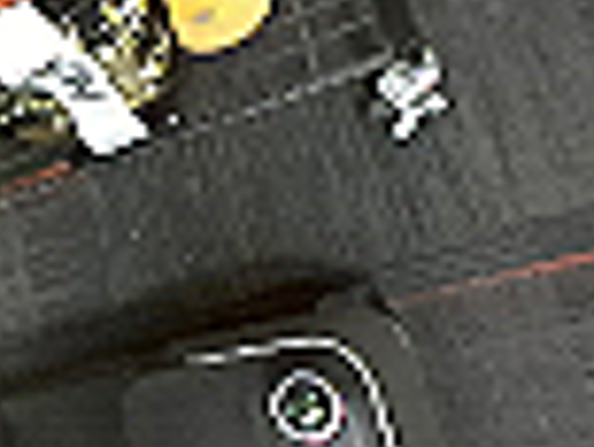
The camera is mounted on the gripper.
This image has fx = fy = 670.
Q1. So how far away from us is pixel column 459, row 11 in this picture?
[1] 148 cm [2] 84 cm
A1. [2] 84 cm

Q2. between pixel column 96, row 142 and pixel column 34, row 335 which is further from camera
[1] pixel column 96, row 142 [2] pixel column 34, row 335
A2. [2] pixel column 34, row 335

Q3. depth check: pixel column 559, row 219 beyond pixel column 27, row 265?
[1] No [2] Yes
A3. [1] No

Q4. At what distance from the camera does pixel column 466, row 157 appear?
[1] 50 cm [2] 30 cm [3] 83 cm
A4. [3] 83 cm

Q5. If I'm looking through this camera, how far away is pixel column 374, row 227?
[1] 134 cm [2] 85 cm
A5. [2] 85 cm

